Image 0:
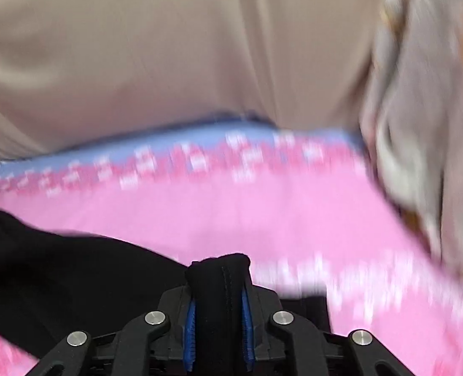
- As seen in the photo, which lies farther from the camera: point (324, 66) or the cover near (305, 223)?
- Point (324, 66).
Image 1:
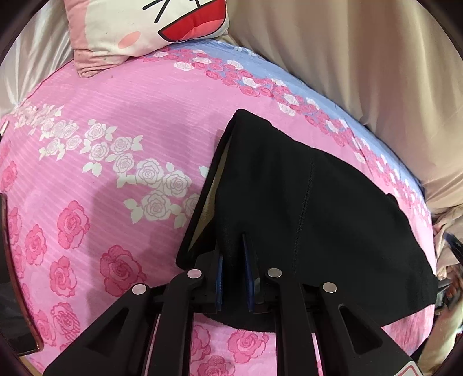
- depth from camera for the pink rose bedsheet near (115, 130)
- 0.146 metres.
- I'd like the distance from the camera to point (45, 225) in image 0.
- 0.345 metres.
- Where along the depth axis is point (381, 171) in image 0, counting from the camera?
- 0.331 metres.
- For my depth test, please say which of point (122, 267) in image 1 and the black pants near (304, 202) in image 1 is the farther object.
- The black pants near (304, 202) in image 1.
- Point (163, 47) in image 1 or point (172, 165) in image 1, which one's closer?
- Point (172, 165) in image 1.
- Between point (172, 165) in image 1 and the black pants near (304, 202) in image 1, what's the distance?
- 0.127 metres.
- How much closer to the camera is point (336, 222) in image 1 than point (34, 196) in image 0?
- 0.267 metres.
